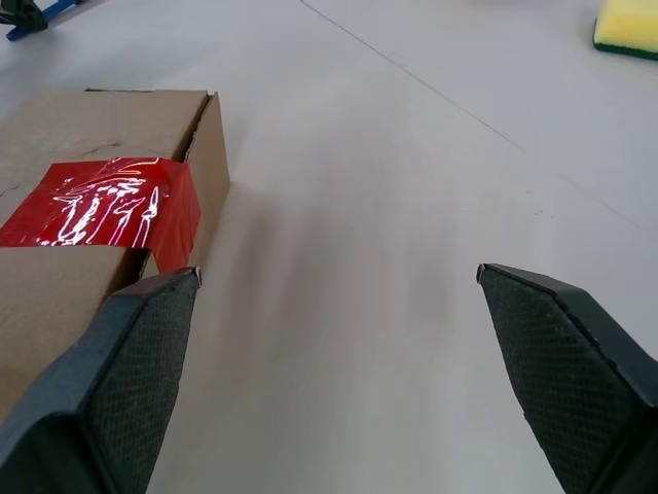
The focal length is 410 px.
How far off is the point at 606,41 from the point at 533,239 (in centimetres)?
24.2

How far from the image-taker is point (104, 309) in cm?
7.0

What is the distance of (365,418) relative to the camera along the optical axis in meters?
0.15

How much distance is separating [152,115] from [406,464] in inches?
7.13

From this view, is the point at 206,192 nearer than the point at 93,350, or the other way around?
the point at 93,350

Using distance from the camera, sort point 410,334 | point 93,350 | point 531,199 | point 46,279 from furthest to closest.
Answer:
point 531,199 → point 410,334 → point 46,279 → point 93,350

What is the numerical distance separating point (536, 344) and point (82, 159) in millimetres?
177

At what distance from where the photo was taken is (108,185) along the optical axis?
15.4 cm

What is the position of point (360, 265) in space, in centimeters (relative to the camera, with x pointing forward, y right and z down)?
(20.1, 1.8, 0.9)

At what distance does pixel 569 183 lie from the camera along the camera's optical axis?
0.773ft

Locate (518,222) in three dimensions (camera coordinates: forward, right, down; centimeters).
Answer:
(21.5, 10.4, -1.3)

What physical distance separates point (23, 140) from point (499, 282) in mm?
202

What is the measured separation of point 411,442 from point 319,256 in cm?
9.5

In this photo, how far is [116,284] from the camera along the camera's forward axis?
0.12 m

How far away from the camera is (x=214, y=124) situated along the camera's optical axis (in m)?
0.20

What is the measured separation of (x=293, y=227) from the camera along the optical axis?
0.22m

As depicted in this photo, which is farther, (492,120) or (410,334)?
(492,120)

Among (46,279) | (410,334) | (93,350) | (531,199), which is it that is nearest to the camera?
(93,350)

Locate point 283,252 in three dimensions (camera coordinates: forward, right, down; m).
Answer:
(0.208, -0.020, 0.003)

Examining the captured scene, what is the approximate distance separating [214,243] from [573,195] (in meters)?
0.20

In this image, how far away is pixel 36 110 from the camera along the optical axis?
195 mm

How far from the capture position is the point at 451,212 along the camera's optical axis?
222 mm

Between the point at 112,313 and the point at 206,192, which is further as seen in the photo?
the point at 206,192
